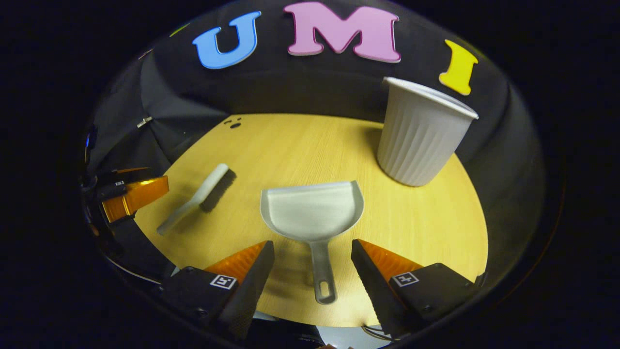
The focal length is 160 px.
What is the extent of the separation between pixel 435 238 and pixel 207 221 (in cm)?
47.3

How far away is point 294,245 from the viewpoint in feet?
0.76

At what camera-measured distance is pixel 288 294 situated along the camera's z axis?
170mm

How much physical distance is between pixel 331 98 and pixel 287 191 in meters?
0.40

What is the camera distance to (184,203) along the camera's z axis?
289mm

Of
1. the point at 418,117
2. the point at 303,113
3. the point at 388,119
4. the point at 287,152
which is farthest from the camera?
the point at 303,113

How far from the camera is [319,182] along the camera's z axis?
32.9cm

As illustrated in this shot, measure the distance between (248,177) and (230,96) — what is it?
1.476 feet

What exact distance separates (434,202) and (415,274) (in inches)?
11.88

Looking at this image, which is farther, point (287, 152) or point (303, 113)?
point (303, 113)

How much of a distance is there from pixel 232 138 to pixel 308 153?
10.90 inches

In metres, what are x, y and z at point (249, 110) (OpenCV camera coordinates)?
(-0.262, -0.326, 0.564)

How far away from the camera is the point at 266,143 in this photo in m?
0.43

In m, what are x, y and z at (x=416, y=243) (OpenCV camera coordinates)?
(0.194, 0.136, 0.213)

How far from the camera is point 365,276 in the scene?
94mm

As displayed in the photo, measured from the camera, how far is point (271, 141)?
0.44 metres

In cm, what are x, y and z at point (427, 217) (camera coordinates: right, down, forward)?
(24.4, 9.3, 24.6)

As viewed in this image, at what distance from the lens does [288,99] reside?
498 mm

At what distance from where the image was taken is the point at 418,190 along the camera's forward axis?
0.30 meters

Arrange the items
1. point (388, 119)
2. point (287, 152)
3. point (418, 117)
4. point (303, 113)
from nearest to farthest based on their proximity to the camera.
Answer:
point (418, 117), point (388, 119), point (287, 152), point (303, 113)

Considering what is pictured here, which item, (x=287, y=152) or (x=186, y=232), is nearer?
(x=186, y=232)

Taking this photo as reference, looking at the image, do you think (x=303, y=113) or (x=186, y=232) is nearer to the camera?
(x=186, y=232)

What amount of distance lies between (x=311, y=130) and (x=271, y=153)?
16.2 centimetres
